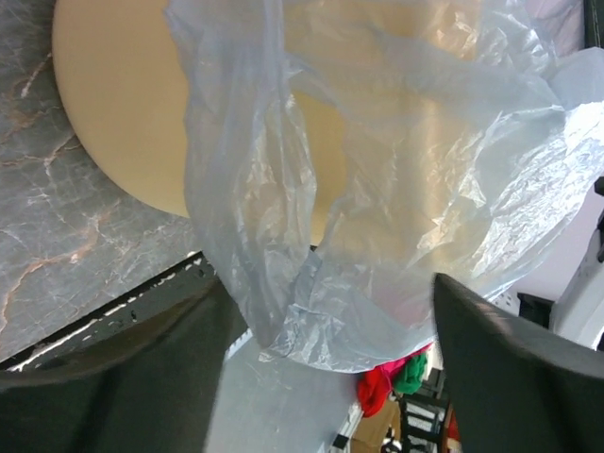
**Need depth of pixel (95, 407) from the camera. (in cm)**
7

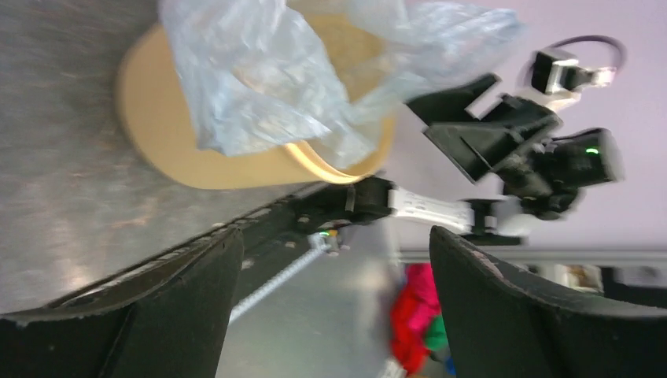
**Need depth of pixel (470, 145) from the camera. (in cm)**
34

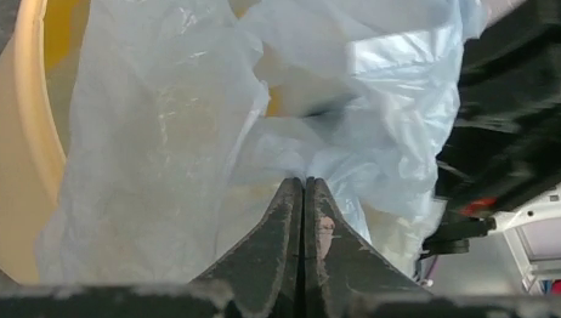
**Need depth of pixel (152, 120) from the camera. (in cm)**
17

